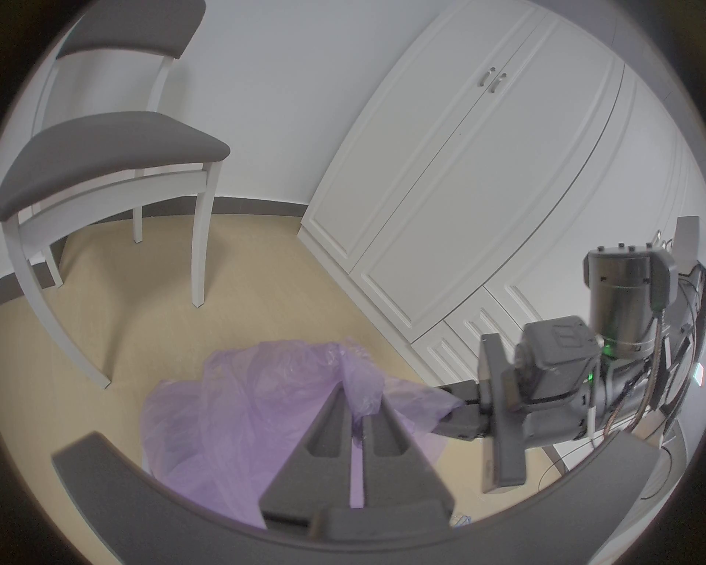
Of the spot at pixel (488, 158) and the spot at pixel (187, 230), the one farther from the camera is the spot at pixel (187, 230).
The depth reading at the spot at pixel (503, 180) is 43.9 centimeters.
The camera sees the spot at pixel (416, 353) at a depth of 74.2 centimeters.
